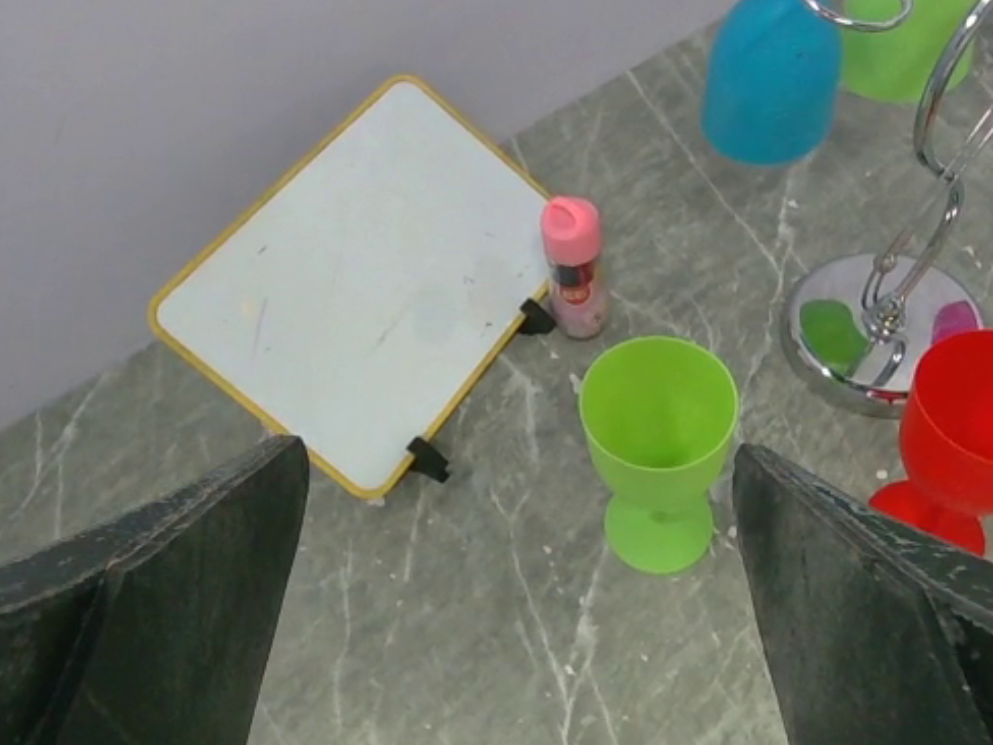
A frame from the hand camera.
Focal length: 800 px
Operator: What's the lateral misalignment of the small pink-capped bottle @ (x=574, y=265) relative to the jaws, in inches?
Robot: 1.2 inches to the right, roughly.
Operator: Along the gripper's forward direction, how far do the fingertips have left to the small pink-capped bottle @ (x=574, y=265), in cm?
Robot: 34.2 centimeters more.
